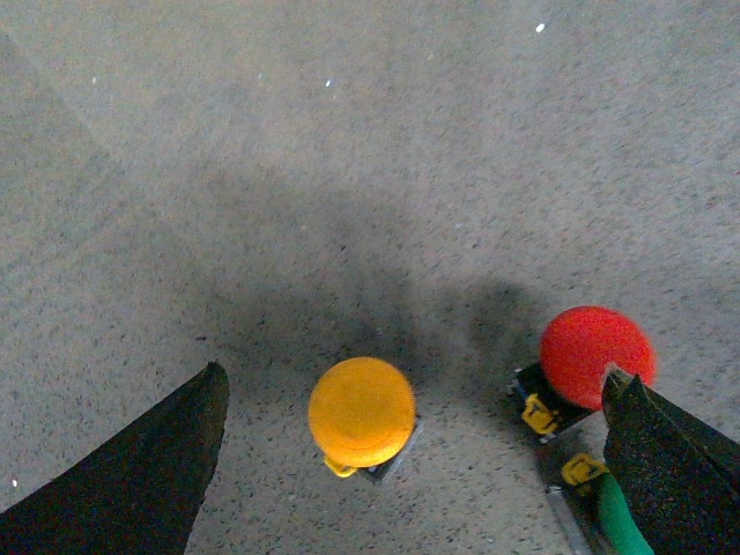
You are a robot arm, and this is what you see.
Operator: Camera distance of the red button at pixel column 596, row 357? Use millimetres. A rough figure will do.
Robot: 165 mm.
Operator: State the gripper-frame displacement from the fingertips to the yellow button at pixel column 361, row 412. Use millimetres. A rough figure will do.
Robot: Left 12 mm, down 43 mm, forward 33 mm.
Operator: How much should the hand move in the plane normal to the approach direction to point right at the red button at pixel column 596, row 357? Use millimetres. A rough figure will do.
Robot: Right 73 mm, down 36 mm.
